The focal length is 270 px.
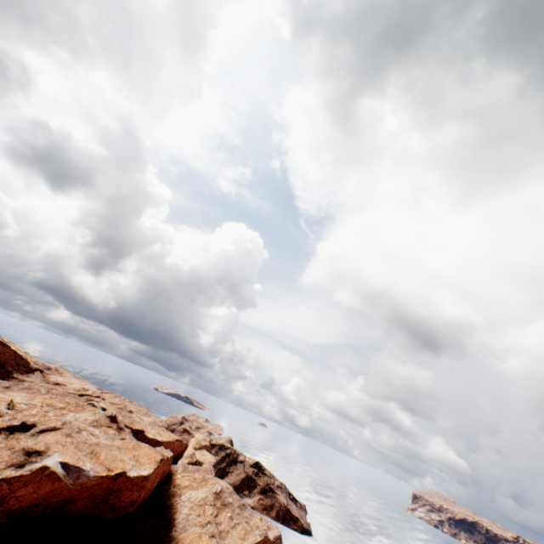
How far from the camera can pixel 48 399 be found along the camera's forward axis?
5394cm

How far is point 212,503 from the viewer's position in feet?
167

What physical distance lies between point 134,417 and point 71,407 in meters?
24.9

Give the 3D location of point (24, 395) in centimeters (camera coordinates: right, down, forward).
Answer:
(-4637, 2315, 5091)

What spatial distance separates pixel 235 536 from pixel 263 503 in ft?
124

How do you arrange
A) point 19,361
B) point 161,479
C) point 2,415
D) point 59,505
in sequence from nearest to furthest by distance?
point 59,505
point 2,415
point 161,479
point 19,361

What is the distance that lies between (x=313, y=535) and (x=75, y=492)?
70371 mm

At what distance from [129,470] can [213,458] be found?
41.9 metres

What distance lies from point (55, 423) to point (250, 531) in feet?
118

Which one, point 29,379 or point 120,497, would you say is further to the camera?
point 29,379

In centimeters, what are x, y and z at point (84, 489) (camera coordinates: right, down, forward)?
(-2255, 2612, 3272)

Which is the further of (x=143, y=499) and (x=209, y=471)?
(x=209, y=471)

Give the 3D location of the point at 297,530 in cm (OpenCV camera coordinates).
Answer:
(659, 6804, 7150)

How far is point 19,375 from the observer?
209ft

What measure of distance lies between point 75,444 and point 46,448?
7802mm

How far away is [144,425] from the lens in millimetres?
74875

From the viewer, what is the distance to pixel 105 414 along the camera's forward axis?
56500 mm

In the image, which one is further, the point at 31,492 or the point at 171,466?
the point at 171,466

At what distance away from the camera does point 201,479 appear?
190ft

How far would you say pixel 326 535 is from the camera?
77750mm

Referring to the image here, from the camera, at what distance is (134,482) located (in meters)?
38.3

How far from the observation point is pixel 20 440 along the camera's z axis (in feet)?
116

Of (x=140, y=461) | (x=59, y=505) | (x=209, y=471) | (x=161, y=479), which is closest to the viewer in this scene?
(x=59, y=505)
